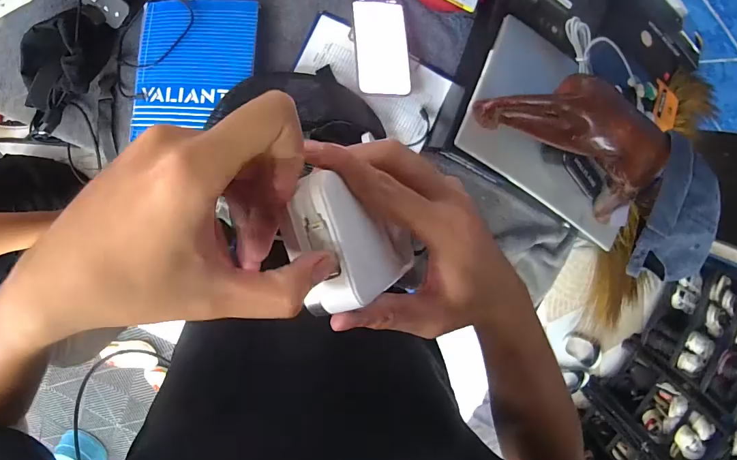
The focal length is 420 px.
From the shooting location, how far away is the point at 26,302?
0.448ft

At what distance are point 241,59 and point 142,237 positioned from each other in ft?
1.558

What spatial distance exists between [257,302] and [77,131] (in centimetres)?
59.4

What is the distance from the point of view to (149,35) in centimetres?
50.5

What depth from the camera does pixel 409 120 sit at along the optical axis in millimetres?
614

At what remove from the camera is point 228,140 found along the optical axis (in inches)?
5.89

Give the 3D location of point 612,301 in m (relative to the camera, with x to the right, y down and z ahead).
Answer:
(0.446, 0.113, 0.653)

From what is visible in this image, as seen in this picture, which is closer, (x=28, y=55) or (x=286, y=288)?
(x=286, y=288)

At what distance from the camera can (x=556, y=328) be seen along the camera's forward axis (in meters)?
1.578

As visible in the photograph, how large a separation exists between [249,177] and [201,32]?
0.445 metres

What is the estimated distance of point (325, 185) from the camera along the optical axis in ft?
0.624

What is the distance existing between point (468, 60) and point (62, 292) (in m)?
0.601

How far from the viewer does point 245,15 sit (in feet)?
1.724

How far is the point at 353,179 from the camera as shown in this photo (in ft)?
0.671

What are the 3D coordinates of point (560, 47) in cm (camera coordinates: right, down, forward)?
(30.5, -26.9, 54.5)

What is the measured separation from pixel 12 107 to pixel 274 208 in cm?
65.8

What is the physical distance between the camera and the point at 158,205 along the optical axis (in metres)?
0.139

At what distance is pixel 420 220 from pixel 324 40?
18.07 inches

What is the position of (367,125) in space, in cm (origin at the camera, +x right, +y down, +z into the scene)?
(0.3, -15.0, 60.0)
